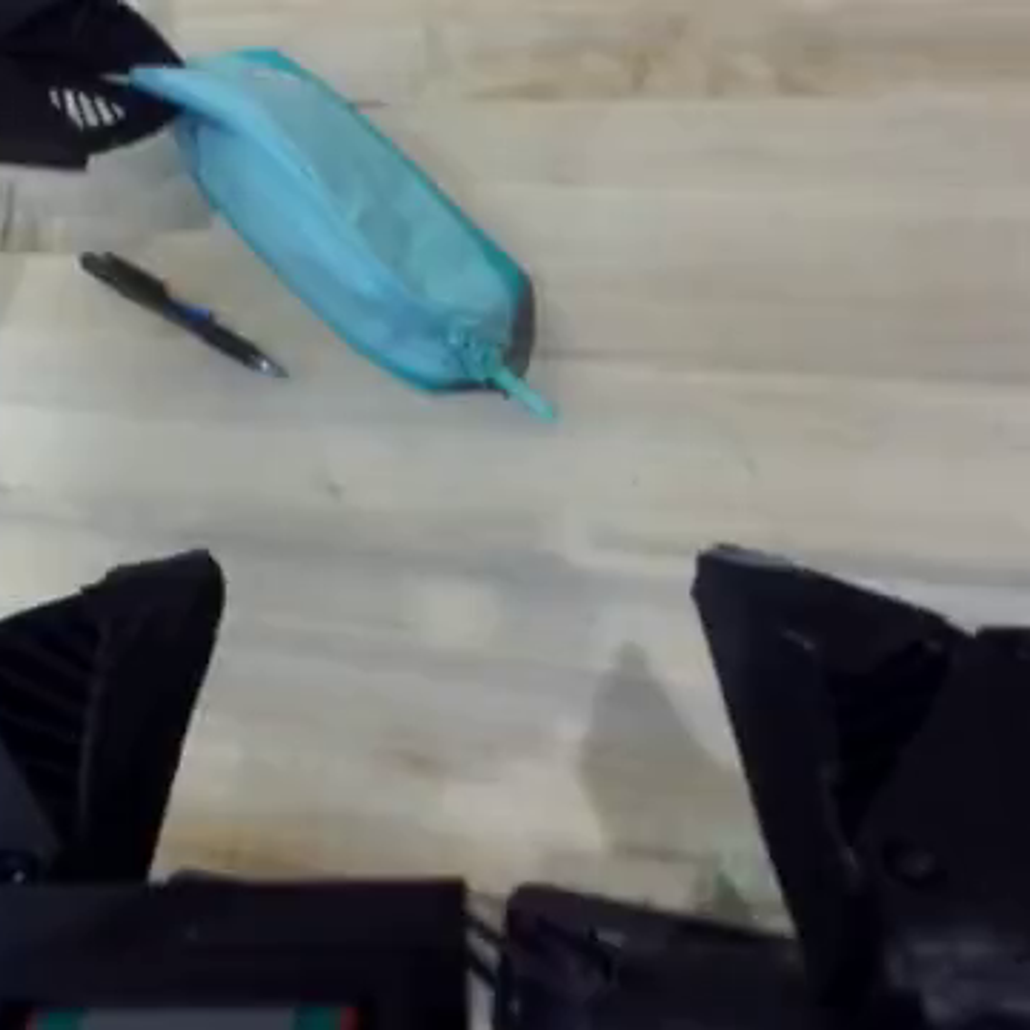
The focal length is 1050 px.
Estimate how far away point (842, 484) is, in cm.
45.8
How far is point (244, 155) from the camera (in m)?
0.464
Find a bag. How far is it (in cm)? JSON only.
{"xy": [327, 198], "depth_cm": 45.3}
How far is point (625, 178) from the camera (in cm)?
51.1
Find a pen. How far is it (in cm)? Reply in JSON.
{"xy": [124, 276], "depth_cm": 57.7}
